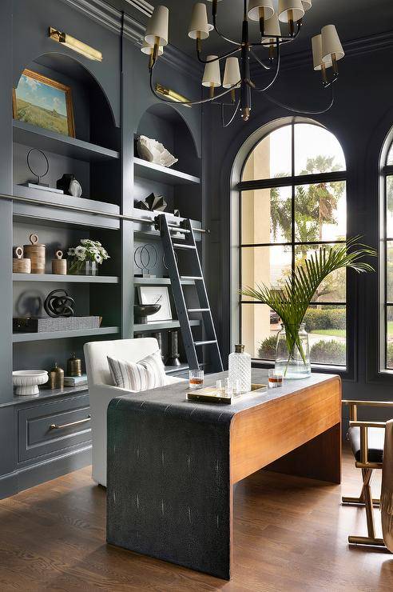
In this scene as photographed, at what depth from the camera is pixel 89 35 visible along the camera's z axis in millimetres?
3963

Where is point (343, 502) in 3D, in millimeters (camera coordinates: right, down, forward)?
(869, 1225, 3133)

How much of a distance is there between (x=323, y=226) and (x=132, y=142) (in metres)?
1.88

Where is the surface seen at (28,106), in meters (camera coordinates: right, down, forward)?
(-1.20, -1.35, 3.77)

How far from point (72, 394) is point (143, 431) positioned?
142 centimetres

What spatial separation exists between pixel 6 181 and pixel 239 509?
2422 mm

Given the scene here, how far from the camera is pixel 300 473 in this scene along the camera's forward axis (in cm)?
360

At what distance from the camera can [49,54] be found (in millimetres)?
3807

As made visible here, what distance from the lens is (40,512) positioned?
119 inches

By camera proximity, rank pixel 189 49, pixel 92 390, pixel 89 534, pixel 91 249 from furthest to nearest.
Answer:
pixel 189 49
pixel 91 249
pixel 92 390
pixel 89 534

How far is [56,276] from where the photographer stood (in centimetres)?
371

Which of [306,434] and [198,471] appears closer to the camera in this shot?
[198,471]

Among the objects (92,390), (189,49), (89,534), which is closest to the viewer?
(89,534)

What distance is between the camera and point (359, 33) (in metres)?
4.39

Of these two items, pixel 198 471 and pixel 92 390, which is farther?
pixel 92 390

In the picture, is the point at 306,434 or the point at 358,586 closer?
the point at 358,586

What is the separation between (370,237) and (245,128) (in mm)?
1632

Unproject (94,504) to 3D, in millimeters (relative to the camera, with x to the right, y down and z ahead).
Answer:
(-603, 1233, 3129)

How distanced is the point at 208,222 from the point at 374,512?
10.5 ft

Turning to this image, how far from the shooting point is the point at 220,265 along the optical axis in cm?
530

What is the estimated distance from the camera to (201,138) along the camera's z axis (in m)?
5.28

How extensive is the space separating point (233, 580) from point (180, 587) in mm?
235

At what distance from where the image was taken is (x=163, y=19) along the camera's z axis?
252 centimetres
